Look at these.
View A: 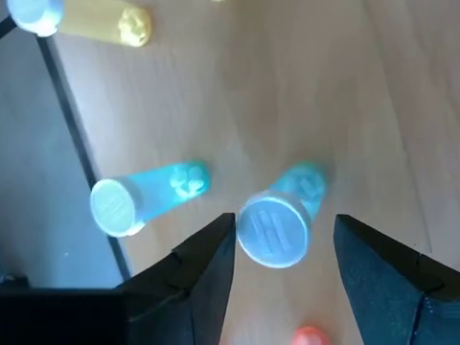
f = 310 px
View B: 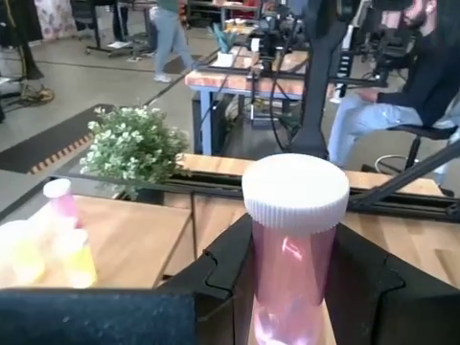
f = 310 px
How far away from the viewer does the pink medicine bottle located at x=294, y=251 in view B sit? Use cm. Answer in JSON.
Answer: {"estimate_cm": 7.9}
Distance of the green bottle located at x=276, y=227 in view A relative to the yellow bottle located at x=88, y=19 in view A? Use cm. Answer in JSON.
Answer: {"estimate_cm": 13.5}
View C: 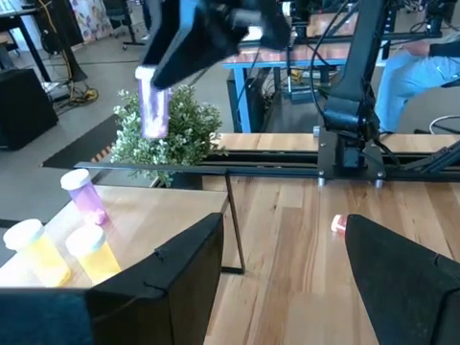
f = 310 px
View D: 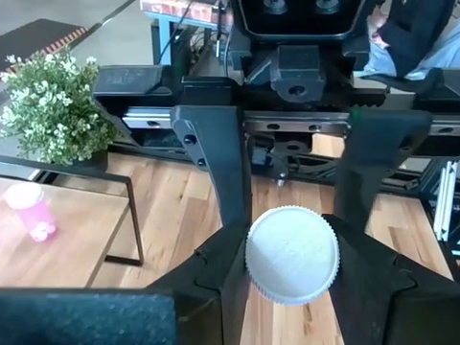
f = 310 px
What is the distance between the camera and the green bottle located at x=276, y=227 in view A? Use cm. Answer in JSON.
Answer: {"estimate_cm": 9.7}
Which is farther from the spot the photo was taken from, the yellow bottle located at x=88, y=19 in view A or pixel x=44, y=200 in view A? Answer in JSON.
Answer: {"estimate": "pixel x=44, y=200 in view A"}
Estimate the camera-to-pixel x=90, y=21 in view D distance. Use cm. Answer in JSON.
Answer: {"estimate_cm": 309.9}
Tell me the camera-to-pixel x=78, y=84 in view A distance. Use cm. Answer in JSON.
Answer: {"estimate_cm": 22.3}
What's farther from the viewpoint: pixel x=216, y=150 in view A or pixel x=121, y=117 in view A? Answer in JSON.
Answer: {"estimate": "pixel x=121, y=117 in view A"}
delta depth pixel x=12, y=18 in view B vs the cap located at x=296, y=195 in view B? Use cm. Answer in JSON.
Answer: {"estimate_cm": 361.1}
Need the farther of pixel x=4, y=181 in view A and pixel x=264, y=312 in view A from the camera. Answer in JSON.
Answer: {"estimate": "pixel x=4, y=181 in view A"}
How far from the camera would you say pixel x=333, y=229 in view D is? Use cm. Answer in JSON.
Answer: {"estimate_cm": 8.9}
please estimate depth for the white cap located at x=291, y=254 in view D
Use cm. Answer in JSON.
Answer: {"estimate_cm": 8.2}
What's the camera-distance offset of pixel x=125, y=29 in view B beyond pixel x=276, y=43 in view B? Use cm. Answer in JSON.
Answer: {"estimate_cm": 384.5}
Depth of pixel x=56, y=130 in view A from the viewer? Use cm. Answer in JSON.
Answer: {"estimate_cm": 177.2}
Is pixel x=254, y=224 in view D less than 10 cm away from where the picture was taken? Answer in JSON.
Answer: {"estimate": true}
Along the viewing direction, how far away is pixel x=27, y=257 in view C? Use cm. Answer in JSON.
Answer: {"estimate_cm": 27.1}
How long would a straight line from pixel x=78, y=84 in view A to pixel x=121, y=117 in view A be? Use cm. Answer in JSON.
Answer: {"estimate_cm": 4.3}
